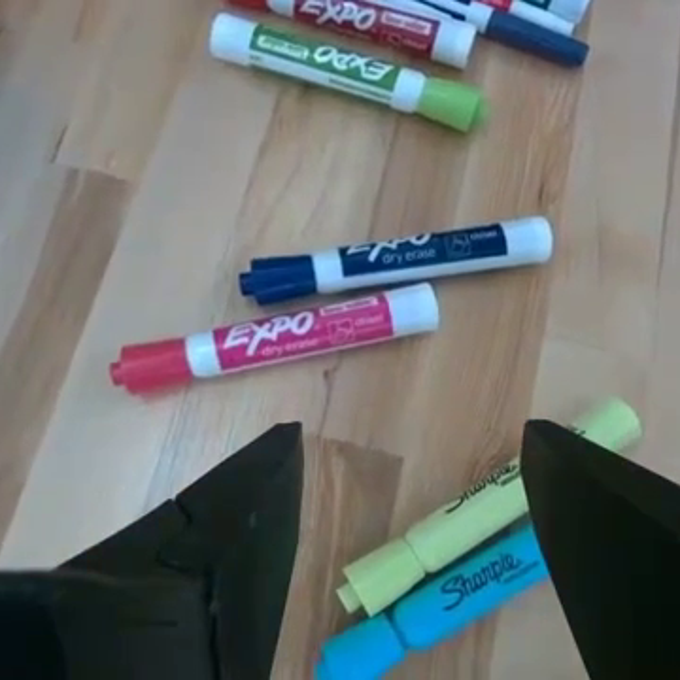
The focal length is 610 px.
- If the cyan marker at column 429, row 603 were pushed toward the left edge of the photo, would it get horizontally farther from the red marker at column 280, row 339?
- No.
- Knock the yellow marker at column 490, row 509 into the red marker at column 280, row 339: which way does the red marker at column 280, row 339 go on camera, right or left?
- Left.
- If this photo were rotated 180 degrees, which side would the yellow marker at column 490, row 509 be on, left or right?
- Left.
